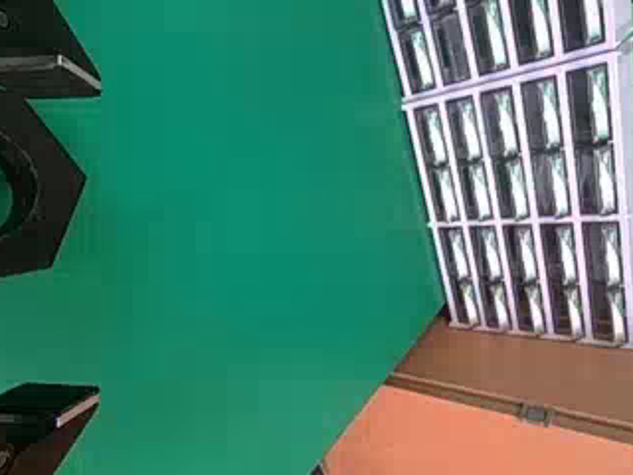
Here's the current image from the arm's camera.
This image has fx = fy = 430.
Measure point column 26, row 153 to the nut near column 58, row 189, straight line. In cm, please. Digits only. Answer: 2.1
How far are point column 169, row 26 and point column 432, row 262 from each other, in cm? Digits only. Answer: 43.7
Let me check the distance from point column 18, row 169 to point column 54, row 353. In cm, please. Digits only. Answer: 10.6
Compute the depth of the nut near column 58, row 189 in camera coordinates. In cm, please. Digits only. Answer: 20.9
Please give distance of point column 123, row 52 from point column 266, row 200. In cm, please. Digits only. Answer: 15.4
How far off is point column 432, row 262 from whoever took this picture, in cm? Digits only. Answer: 59.7
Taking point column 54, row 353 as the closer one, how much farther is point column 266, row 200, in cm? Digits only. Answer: 13.0
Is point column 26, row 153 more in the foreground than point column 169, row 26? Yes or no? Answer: yes
